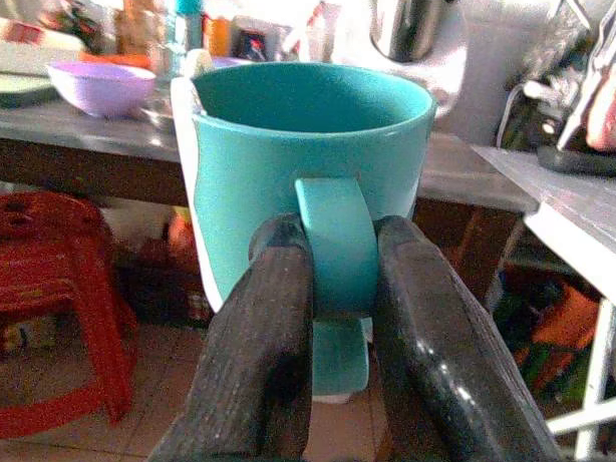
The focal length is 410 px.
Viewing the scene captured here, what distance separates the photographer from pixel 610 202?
0.584 m

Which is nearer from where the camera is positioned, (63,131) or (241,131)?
(241,131)

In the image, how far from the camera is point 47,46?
0.740m

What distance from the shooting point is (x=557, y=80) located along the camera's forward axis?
899mm

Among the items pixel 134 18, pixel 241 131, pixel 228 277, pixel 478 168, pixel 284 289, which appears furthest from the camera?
pixel 134 18

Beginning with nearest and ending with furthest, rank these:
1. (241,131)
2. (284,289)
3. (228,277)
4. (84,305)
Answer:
(284,289), (241,131), (228,277), (84,305)

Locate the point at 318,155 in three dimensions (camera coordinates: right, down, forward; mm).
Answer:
(2, -17, 90)

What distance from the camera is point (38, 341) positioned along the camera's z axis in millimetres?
1108

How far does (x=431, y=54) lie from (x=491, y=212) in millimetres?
506

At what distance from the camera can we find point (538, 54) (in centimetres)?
92.9

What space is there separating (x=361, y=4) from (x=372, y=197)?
95.7 centimetres

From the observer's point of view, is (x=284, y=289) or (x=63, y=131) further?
(x=63, y=131)

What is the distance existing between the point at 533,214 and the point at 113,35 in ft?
3.465

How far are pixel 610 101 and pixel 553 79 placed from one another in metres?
0.210

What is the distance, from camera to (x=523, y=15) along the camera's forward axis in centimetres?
98.5

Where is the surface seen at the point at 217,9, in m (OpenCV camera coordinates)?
(-0.247, -0.604, 1.093)

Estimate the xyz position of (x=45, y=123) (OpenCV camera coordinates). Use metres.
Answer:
(-0.359, -0.147, 0.555)

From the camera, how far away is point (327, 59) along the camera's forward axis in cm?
107.4

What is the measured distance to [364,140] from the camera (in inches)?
3.58

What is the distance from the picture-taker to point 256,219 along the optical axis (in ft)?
0.344

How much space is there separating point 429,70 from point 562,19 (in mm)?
337

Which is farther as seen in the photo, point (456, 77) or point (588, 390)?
point (456, 77)
